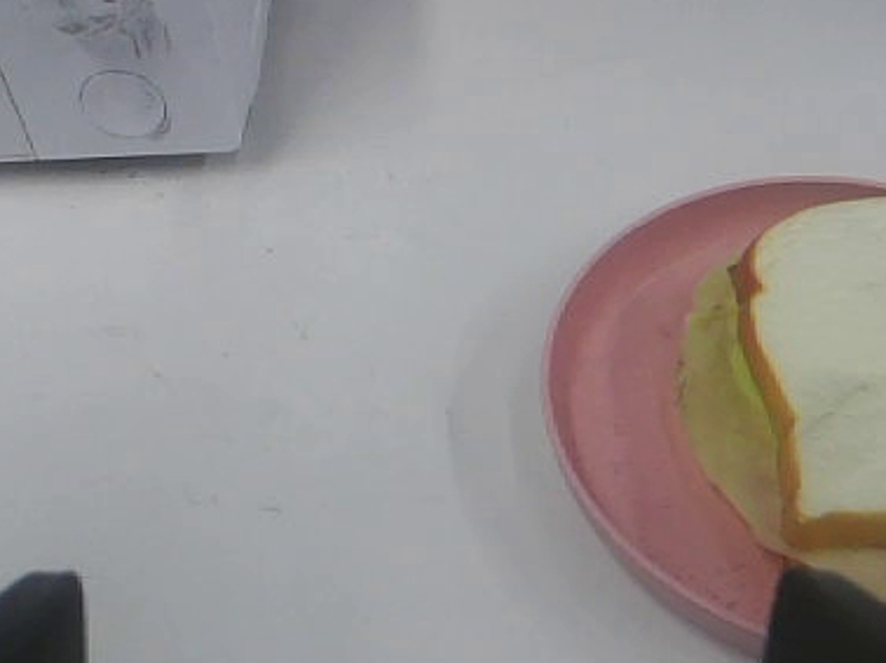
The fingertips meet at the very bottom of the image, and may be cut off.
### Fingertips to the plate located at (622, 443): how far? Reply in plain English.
The plate located at (622, 443) lies roughly 30.8 centimetres from the fingertips.

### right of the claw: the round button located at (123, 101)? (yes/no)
No

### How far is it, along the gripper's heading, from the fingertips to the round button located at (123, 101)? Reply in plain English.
The gripper's remaining advance to be level with the round button located at (123, 101) is 40.4 centimetres.

